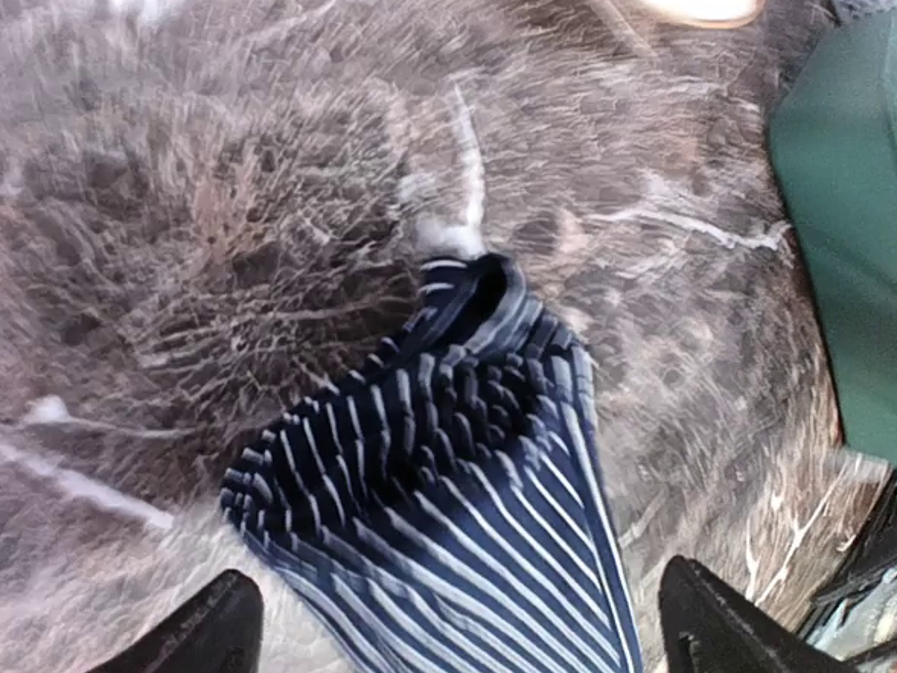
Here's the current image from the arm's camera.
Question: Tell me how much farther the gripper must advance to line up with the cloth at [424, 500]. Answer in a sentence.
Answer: The axial distance from the jaws to the cloth at [424, 500] is 3.2 centimeters.

